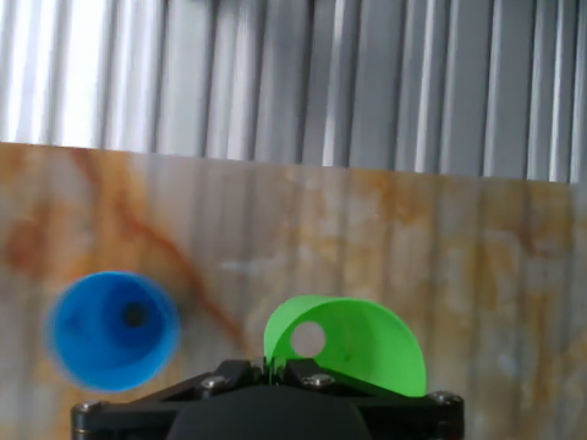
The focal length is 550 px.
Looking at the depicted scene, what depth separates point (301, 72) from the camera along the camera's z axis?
462 mm

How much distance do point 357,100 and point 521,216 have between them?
17.3 centimetres

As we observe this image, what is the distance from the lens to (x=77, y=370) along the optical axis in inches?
13.79

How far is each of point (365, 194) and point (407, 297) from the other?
93 mm

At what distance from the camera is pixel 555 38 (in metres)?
0.495

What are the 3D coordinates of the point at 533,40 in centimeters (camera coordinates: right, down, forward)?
(21.1, -15.7, 49.2)

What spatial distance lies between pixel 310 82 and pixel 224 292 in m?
0.188

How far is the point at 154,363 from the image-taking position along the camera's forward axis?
14.47 inches

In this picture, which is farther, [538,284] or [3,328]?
[538,284]

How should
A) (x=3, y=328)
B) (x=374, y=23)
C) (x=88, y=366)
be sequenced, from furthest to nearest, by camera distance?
(x=374, y=23)
(x=3, y=328)
(x=88, y=366)

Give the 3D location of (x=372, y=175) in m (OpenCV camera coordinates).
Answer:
(0.066, -0.038, 0.465)

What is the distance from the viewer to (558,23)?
1.626 ft

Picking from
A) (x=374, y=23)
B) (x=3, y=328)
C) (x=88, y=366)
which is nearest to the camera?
(x=88, y=366)

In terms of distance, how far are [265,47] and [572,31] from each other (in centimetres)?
27.4

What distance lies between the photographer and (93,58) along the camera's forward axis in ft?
1.439

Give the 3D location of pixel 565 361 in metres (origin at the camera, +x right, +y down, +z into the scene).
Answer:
(0.232, 0.120, 0.481)

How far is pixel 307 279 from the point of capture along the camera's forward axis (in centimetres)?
45.4

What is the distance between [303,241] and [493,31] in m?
0.248

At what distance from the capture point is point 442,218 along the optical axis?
47.2cm

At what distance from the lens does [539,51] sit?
1.613 feet

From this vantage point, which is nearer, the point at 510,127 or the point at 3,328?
the point at 3,328

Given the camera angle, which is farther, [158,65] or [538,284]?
[538,284]

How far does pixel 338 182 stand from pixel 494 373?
207mm
